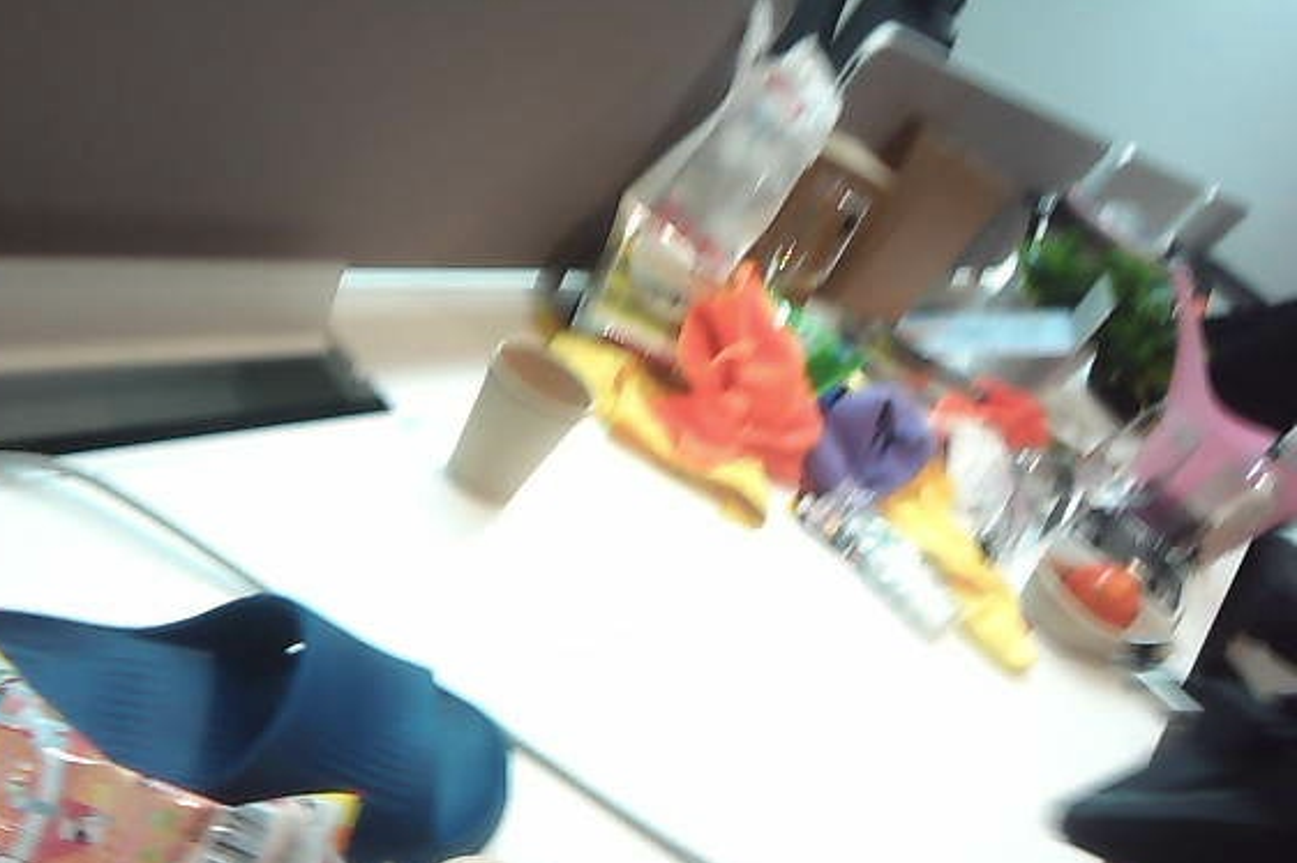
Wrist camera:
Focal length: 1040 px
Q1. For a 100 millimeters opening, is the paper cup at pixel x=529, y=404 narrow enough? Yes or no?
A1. Yes

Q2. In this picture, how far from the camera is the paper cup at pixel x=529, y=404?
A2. Around 671 millimeters

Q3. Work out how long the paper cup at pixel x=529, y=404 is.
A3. Around 111 millimeters

